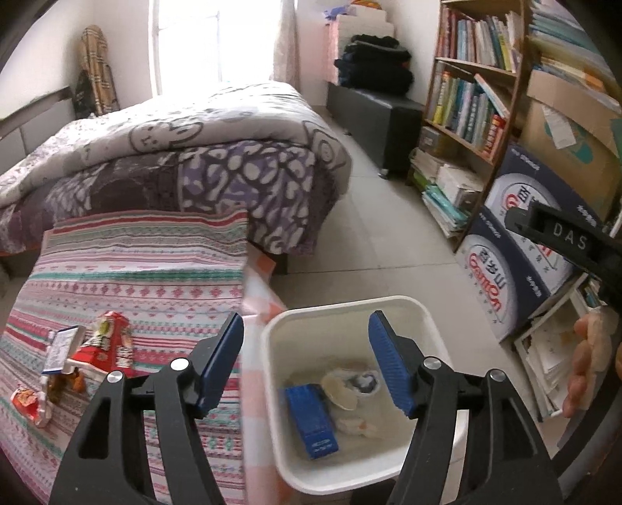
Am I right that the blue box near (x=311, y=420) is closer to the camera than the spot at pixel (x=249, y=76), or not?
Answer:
Yes
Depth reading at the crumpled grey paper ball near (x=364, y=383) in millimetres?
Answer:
394
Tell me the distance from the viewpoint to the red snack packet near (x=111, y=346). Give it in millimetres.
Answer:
198
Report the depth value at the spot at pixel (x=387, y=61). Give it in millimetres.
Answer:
1136
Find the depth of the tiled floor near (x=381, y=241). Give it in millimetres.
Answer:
805
